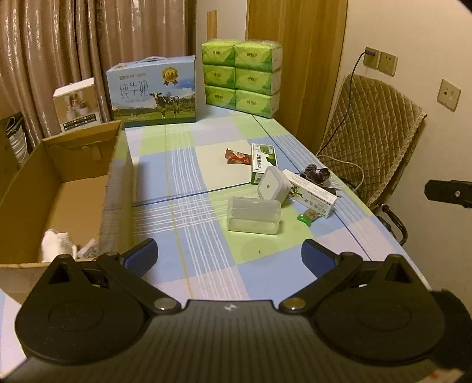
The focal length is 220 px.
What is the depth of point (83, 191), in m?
0.42
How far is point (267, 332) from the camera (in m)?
0.05
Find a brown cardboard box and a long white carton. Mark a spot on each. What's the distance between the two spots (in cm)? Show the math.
Brown cardboard box: at (74, 184), depth: about 43.4 cm
Long white carton: at (305, 192), depth: about 40.8 cm
Difference in the image plane: about 52.0 cm
Depth difference = 43.4 - 40.8 = 2.6 cm
Distance = sqrt(difference in the image plane^2 + depth difference^2) = sqrt(52.0^2 + 2.6^2) = 52.1 cm
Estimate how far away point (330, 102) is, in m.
0.99
